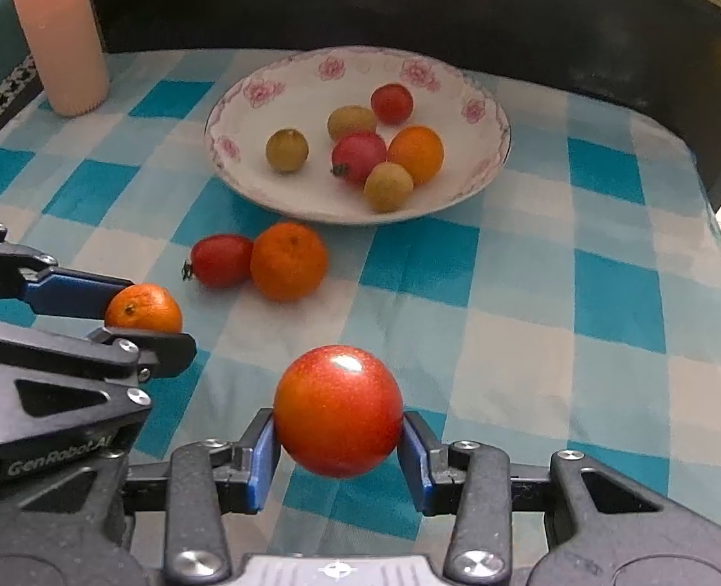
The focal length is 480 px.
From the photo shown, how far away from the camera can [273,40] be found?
0.366 m

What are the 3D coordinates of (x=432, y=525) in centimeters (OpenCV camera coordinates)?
(2.9, 9.1, 17.1)

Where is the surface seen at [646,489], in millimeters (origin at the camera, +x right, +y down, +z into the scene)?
(52, 35, 70)

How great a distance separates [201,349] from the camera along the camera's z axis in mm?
217

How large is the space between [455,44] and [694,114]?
208mm

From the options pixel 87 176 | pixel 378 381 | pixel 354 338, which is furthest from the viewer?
pixel 87 176

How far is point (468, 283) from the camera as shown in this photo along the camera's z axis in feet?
0.786

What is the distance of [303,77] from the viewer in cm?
31.9

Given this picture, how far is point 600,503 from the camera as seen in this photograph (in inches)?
2.99

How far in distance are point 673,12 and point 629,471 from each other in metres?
0.307

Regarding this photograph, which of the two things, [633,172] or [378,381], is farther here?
[633,172]

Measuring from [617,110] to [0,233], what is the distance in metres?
0.409

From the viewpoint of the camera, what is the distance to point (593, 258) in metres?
0.249

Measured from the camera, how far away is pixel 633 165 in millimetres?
298

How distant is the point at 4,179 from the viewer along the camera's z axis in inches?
11.42

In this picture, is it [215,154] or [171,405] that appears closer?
[171,405]

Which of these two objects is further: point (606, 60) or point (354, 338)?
point (606, 60)

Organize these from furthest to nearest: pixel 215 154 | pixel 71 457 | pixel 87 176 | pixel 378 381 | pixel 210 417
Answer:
pixel 87 176
pixel 215 154
pixel 210 417
pixel 378 381
pixel 71 457

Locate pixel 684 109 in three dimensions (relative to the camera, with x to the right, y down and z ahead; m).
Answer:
(0.266, -0.152, 0.306)

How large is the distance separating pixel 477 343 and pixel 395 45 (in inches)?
10.10

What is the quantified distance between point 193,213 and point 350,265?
101mm

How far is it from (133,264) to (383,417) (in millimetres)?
185

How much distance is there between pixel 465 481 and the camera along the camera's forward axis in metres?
0.084
